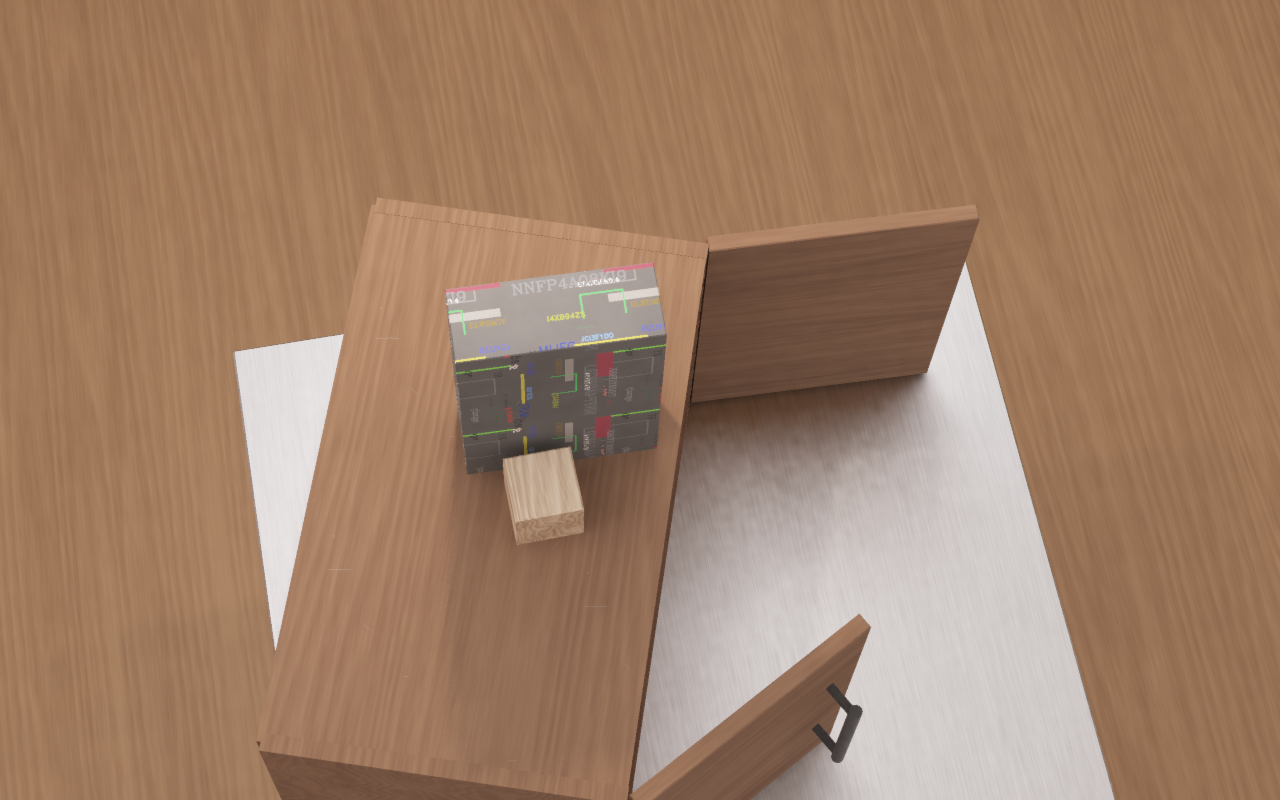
(1) How much distance separates the camera from the cube near <543, 495>? [m]
Solution: 1.75m from the camera.
(2) How much distance separates the camera from the box near <558, 364>? [m]
Solution: 1.65m from the camera.
(3) How much distance separates the camera from the spot at <860, 338>? [m]
Solution: 2.10m from the camera.
(4) How much distance separates the camera from the spot at <728, 367>? [m]
Solution: 2.12m from the camera.
(5) How much distance separates the camera from the spot at <904, 310>? [m]
Solution: 2.06m from the camera.
(6) How much distance separates the camera from the spot at <887, 316>? [m]
Solution: 2.07m from the camera.
